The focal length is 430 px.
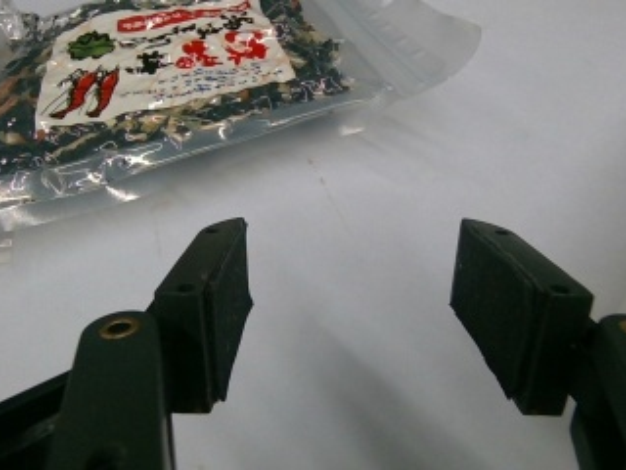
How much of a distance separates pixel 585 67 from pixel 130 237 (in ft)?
0.794

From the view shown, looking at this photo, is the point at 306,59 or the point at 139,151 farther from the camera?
the point at 306,59

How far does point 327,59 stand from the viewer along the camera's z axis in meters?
0.216

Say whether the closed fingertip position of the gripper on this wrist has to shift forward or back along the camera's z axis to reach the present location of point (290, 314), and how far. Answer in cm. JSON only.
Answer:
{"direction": "forward", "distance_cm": 4.5}

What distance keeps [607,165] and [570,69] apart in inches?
2.69

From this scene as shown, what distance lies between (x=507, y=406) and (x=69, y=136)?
0.652 feet

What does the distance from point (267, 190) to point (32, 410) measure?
138 millimetres

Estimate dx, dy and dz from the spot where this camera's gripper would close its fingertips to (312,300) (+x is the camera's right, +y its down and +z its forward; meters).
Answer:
(-0.010, 0.018, 0.047)

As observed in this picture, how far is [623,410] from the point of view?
5.8 centimetres

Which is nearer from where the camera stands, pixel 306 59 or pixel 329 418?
pixel 329 418

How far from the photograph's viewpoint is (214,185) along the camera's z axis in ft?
0.649

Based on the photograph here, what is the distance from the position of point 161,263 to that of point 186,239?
14mm

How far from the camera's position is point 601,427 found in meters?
0.066

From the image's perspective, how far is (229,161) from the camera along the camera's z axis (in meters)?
0.205

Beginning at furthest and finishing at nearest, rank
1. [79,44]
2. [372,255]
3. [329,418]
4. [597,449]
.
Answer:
[79,44]
[372,255]
[329,418]
[597,449]

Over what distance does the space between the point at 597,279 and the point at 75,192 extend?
205 mm

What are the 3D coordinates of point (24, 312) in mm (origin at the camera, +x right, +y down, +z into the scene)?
(-114, 31, 167)

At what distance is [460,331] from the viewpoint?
148mm

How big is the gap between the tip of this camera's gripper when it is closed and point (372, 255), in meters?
0.058

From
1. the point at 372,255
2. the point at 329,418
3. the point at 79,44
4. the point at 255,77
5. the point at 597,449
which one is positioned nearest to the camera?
the point at 597,449

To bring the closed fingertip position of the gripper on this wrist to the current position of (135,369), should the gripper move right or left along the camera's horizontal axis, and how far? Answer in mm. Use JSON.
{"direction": "left", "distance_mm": 34}

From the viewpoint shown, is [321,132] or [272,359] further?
[321,132]

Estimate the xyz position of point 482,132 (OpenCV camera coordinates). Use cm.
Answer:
(8.0, -4.9, 20.1)

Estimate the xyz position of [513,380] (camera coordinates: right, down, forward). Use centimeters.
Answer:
(3.8, 2.7, 7.9)

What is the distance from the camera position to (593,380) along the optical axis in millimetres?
68

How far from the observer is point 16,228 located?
0.178 m

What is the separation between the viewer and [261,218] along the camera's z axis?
18.4cm
